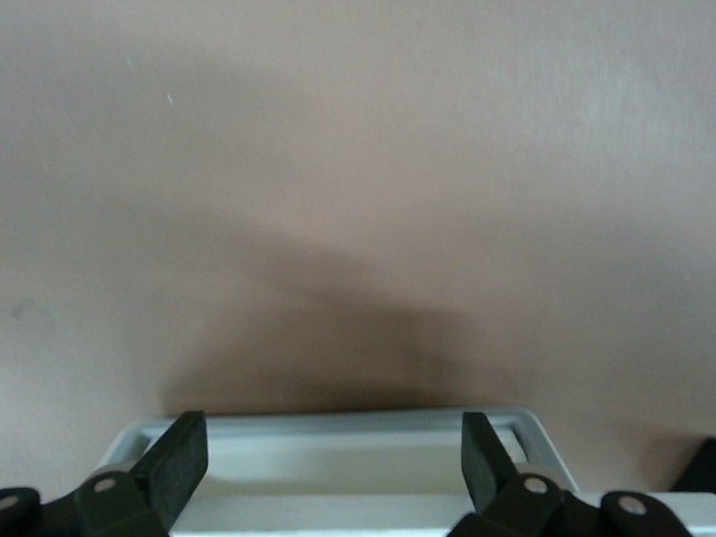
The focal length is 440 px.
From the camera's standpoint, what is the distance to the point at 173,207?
0.253m

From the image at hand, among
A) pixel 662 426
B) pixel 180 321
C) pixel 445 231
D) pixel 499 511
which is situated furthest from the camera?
pixel 662 426

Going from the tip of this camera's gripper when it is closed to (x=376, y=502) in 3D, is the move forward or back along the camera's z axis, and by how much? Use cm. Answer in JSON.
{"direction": "forward", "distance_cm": 7.6}

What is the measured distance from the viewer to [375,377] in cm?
29.9

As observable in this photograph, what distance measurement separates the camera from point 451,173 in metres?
0.243

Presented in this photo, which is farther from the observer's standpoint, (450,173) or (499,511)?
(450,173)

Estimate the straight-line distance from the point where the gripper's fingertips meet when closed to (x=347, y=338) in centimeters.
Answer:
12.4

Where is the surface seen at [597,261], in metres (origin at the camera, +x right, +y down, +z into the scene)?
(0.144, -0.007, 0.263)

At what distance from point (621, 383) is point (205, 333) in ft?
0.940

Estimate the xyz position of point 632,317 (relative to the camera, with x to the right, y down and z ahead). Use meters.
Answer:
(0.175, 0.028, 0.278)

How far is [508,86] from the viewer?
0.738 feet

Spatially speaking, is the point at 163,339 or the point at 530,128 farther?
the point at 163,339

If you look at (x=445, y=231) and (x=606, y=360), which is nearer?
(x=445, y=231)

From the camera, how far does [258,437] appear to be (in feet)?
0.966

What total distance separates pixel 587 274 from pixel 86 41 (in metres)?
0.308

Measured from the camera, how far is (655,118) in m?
0.230

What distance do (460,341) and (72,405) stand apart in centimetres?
28.2

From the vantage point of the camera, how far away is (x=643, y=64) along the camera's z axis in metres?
0.220

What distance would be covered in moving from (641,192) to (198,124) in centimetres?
25.1

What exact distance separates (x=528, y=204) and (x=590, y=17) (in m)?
0.096

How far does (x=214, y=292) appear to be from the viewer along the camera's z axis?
0.275 metres

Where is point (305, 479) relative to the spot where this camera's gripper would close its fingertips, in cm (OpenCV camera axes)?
(-2.9, 8.4, 14.2)

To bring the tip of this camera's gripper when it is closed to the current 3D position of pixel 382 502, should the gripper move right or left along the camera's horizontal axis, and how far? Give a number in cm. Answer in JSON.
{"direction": "right", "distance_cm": 2.2}

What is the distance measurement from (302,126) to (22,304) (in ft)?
0.717

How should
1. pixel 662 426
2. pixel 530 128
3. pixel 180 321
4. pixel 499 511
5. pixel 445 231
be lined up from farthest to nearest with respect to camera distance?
pixel 662 426
pixel 180 321
pixel 445 231
pixel 530 128
pixel 499 511

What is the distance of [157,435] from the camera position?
29.5 centimetres

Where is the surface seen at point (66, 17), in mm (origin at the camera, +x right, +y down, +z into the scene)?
(-147, -128, 215)
